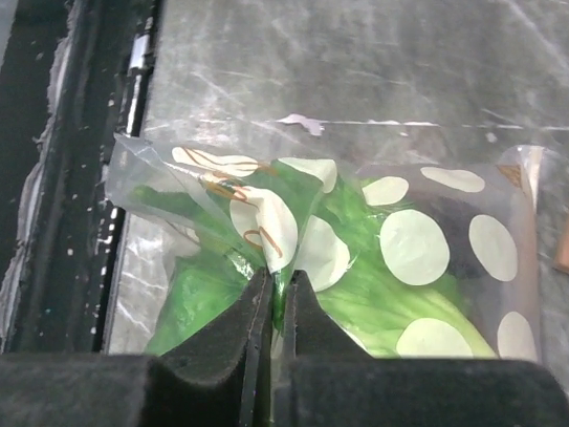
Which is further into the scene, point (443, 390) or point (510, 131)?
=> Point (510, 131).
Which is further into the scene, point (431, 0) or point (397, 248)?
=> Point (431, 0).
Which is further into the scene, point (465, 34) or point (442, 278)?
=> Point (465, 34).
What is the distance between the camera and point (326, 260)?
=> 0.154 metres.
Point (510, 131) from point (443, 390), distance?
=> 0.329 metres.
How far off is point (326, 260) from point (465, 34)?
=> 0.270 metres.
